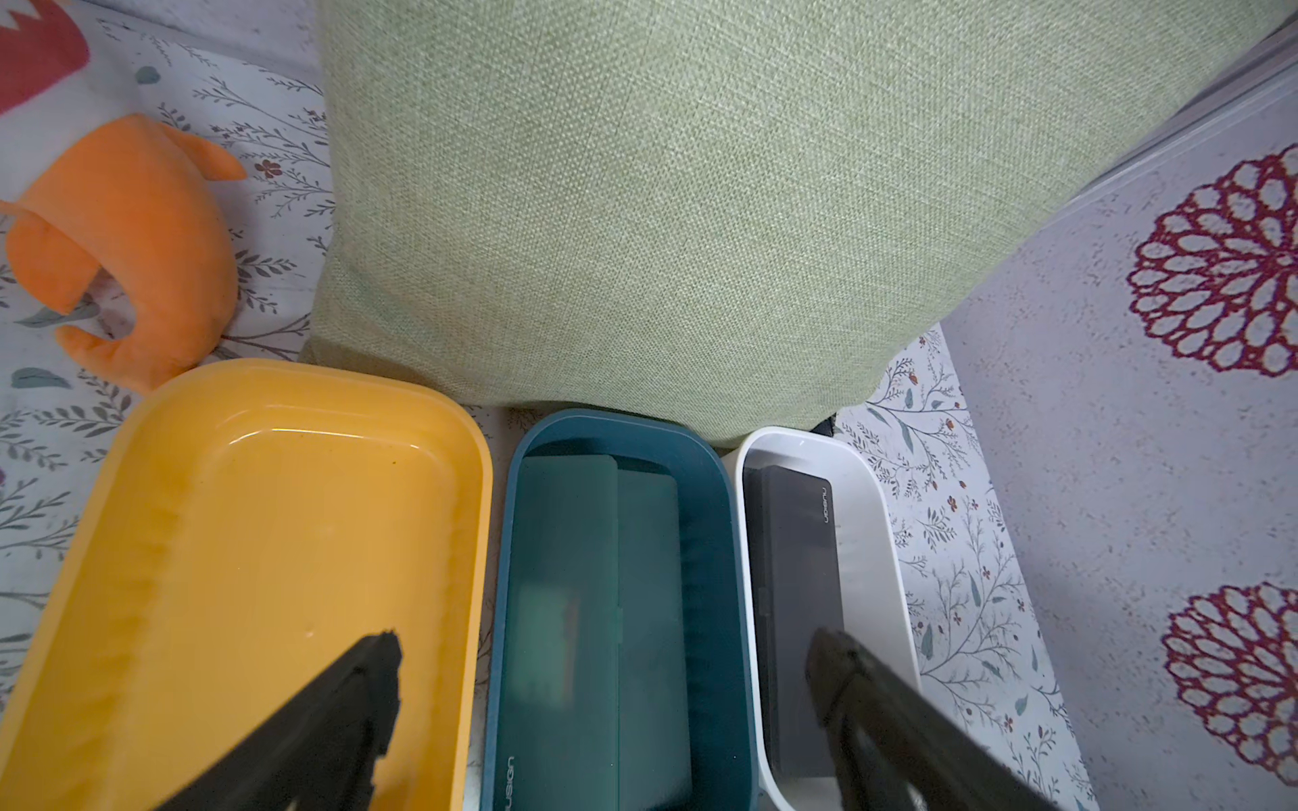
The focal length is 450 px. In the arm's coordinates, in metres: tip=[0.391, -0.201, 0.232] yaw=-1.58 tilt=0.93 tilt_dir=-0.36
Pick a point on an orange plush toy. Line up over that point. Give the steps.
Orange plush toy: pixel (105, 195)
Spot straight below the gripper: (483, 624)
Error right in the picture ≈ -0.200 m
Error up in the picture ≈ 0.182 m
Picture right, in the arm's axes = (cos(yaw), sin(yaw)) = (cos(-1.58), sin(-1.58)) = (-0.009, -1.000)
Picture up, in the arm's axes = (-sin(yaw), cos(yaw)) = (1.000, -0.009)
Move = error right · picture right + error up · picture up = -0.200 · (-0.009, -1.000) + 0.182 · (1.000, -0.009) = (0.184, 0.198) m
Target = tip + move = (0.391, -0.201) + (0.184, 0.198) = (0.575, -0.003) m
Length of the move = √(0.184² + 0.198²) = 0.270 m
Already lined up (within 0.02 m)? 0.270 ≥ 0.02, so no
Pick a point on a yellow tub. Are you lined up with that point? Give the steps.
Yellow tub: pixel (286, 519)
Spot straight below the gripper: (483, 624)
Error right in the picture ≈ -0.104 m
Error up in the picture ≈ 0.050 m
Picture right, in the arm's axes = (cos(yaw), sin(yaw)) = (cos(-1.58), sin(-1.58)) = (-0.009, -1.000)
Picture up, in the arm's axes = (-sin(yaw), cos(yaw)) = (1.000, -0.009)
Move = error right · picture right + error up · picture up = -0.104 · (-0.009, -1.000) + 0.050 · (1.000, -0.009) = (0.051, 0.104) m
Target = tip + move = (0.391, -0.201) + (0.051, 0.104) = (0.442, -0.097) m
Length of the move = √(0.051² + 0.104²) = 0.116 m
Lined up (within 0.02 m)? 0.116 ≥ 0.02, so no
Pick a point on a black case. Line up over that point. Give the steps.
Black case: pixel (786, 497)
Spot straight below the gripper: (483, 624)
Error right in the picture ≈ 0.223 m
Error up in the picture ≈ 0.078 m
Picture right, in the arm's axes = (cos(yaw), sin(yaw)) = (cos(-1.58), sin(-1.58)) = (-0.009, -1.000)
Picture up, in the arm's axes = (-sin(yaw), cos(yaw)) = (1.000, -0.009)
Move = error right · picture right + error up · picture up = 0.223 · (-0.009, -1.000) + 0.078 · (1.000, -0.009) = (0.076, -0.224) m
Target = tip + move = (0.391, -0.201) + (0.076, -0.224) = (0.467, -0.425) m
Length of the move = √(0.076² + (-0.224)²) = 0.237 m
Already lined up (within 0.02 m)? 0.237 ≥ 0.02, so no
